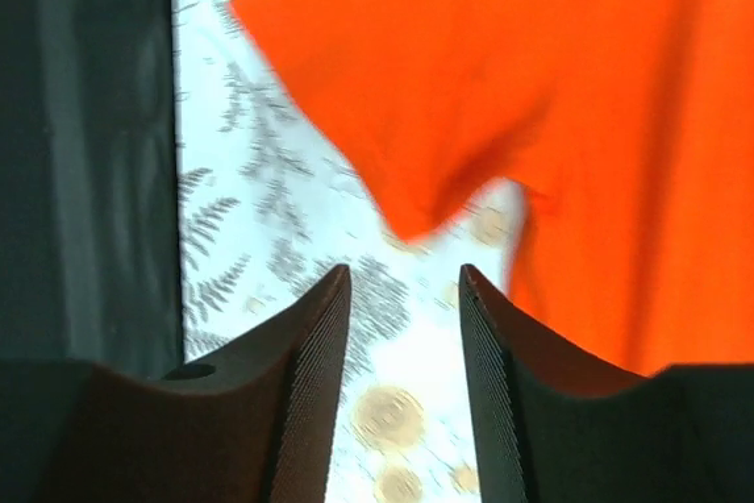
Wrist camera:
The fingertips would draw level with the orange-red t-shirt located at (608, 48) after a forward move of 4.7 inches.
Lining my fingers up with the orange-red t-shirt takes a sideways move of 3.5 inches right.
